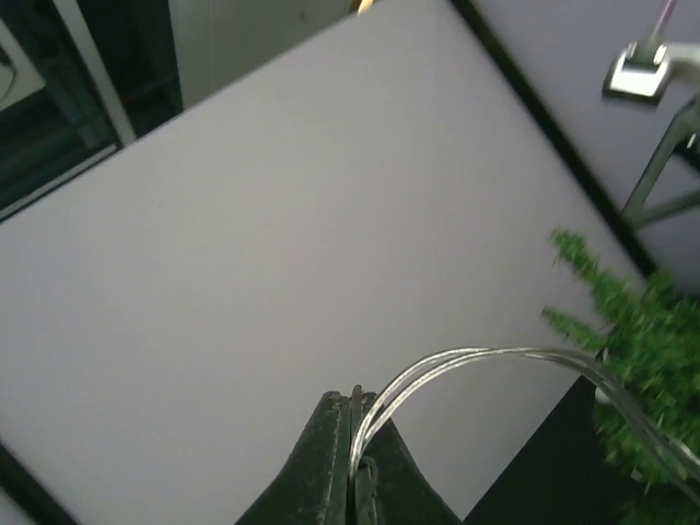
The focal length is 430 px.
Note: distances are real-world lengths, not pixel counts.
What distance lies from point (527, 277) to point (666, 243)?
35.1 cm

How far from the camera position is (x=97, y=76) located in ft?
7.522

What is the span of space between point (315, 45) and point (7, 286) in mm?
697

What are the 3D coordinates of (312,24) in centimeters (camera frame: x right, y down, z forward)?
(-30.9, -189.6, 334.9)

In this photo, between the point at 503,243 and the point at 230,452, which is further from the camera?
the point at 503,243

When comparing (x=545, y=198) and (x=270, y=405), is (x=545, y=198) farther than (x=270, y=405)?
Yes

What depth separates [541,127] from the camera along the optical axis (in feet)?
3.321

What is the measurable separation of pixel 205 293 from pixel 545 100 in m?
0.864

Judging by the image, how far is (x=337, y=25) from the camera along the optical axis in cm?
88.4

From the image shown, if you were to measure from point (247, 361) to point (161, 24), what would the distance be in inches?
108.12

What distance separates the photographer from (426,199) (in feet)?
2.942

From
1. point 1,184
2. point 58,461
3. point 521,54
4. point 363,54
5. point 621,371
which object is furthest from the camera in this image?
point 1,184

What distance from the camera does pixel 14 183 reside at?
9.788 feet

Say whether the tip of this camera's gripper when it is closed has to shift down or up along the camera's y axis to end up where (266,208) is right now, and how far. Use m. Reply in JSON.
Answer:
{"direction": "up", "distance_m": 0.139}

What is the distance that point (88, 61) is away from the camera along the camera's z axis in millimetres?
2151

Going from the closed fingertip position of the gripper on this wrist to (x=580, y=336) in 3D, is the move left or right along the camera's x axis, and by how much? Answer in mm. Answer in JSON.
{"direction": "right", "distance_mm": 196}

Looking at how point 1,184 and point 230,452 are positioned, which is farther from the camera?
point 1,184

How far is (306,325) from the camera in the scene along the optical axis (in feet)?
2.595

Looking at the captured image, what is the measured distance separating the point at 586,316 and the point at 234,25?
2.817 metres

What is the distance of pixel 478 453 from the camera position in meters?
0.870

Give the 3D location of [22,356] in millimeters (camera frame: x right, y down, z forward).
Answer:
(-510, 140, 657)

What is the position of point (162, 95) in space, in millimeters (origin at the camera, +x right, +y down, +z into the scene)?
(-1508, -1355, 3393)

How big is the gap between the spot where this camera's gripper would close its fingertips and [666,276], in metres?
0.366

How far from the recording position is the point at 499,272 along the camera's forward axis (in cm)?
93.1

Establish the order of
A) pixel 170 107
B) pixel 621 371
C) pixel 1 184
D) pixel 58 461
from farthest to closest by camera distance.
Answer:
pixel 170 107 > pixel 1 184 > pixel 58 461 > pixel 621 371

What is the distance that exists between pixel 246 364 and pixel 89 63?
86.41 inches

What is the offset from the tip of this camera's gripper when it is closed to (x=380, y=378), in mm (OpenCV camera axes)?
(54, 184, 726)
